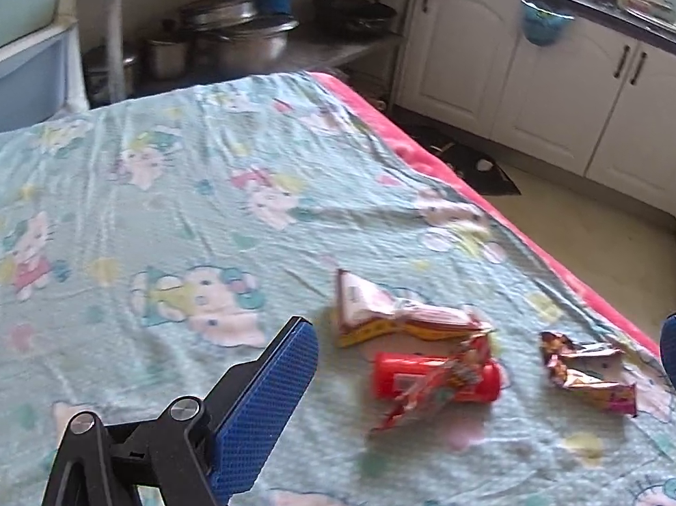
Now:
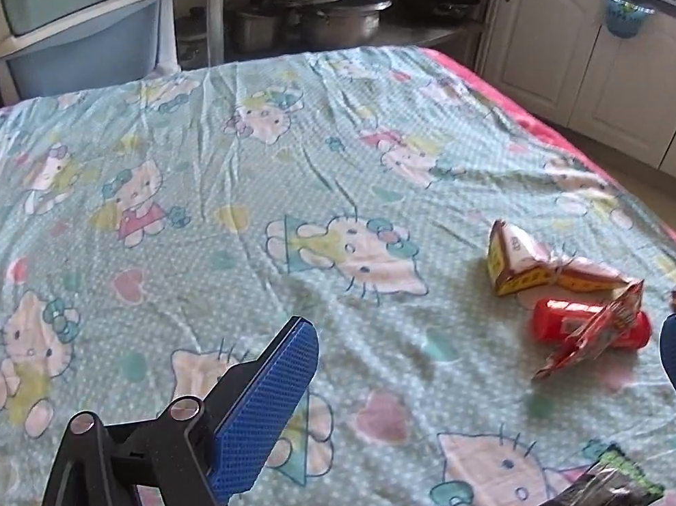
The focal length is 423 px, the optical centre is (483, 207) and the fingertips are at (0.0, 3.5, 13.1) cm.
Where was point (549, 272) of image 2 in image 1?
[393, 322]
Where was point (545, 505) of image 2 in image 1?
out of view
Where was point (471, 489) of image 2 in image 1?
out of view
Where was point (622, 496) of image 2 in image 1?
out of view
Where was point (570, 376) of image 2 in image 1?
[410, 433]
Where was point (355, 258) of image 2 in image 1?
[205, 311]
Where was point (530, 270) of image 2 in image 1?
[368, 322]
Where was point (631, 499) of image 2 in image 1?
out of view
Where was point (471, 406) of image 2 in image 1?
[303, 463]
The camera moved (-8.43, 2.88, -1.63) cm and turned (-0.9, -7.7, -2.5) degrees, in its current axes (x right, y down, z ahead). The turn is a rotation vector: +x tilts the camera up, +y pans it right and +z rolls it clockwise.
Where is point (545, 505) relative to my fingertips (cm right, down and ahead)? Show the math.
In image 1: out of view, so can't triangulate
Depth ≈ 19.1 cm
Right of the camera ≈ 3.5 cm
Down from the camera ≈ 16.7 cm
Offset = (right, down, depth) - fingertips = (3.5, 16.7, 19.1) - (0.0, 3.5, 13.1) = (3.5, 13.2, 6.0) cm
Between the fingers? no
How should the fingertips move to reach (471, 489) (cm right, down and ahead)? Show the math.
In image 1: out of view, so can't triangulate
Depth ≈ 20.1 cm
Right of the camera ≈ -0.7 cm
Down from the camera ≈ 16.1 cm
Offset = (right, down, depth) - fingertips = (-0.7, 16.1, 20.1) - (0.0, 3.5, 13.1) = (-0.7, 12.6, 7.0) cm
Between the fingers? no
